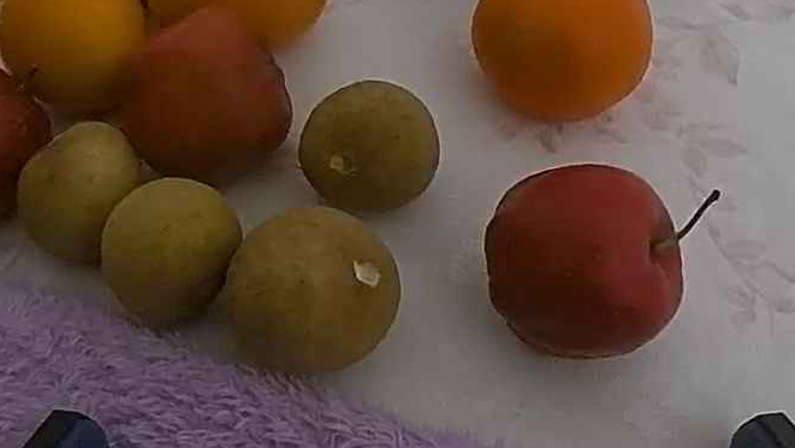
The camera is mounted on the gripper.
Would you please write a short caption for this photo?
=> Assorted fruit on a floral cloth
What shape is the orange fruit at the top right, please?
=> Round, like a ball
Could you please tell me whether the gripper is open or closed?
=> The gripper is open.
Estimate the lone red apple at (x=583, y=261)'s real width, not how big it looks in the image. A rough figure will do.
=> I'd estimate 3 cm.
